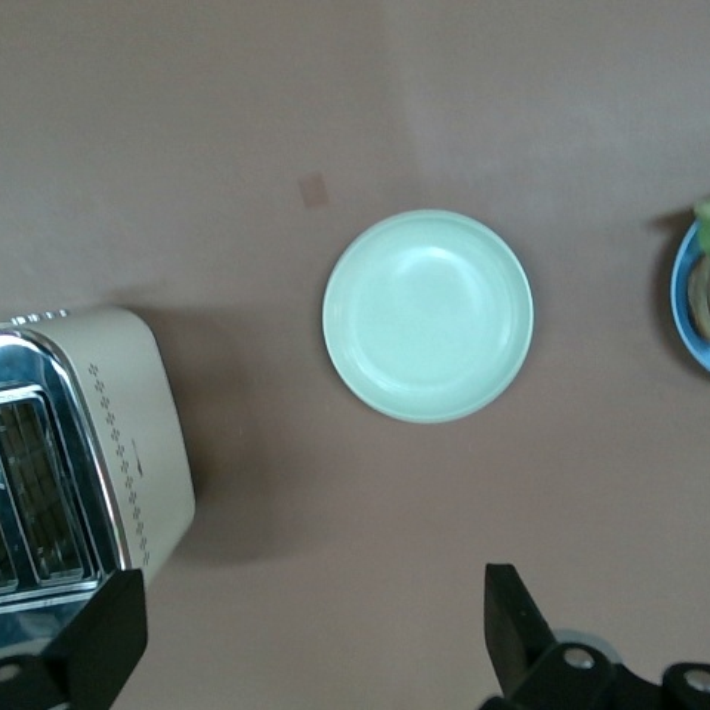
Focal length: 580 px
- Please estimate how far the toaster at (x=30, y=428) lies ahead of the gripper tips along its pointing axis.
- 25.4 cm
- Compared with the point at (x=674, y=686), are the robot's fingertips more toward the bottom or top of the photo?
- top
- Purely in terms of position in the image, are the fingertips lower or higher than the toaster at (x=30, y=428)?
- lower
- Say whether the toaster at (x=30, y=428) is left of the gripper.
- yes
